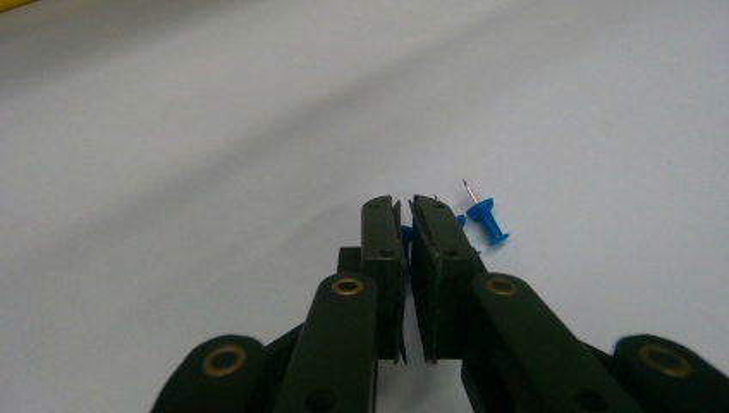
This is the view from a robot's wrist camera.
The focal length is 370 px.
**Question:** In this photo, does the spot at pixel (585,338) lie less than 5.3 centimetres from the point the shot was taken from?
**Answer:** no

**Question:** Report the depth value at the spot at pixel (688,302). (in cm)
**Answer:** 10.8

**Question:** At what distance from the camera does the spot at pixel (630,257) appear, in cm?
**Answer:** 11.4

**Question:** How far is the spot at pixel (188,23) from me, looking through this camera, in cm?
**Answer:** 15.8

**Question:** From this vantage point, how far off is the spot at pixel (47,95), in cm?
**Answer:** 13.9

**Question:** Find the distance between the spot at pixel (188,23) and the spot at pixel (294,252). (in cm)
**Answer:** 11.6

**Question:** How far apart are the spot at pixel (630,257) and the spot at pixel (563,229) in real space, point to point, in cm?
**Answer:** 2.1

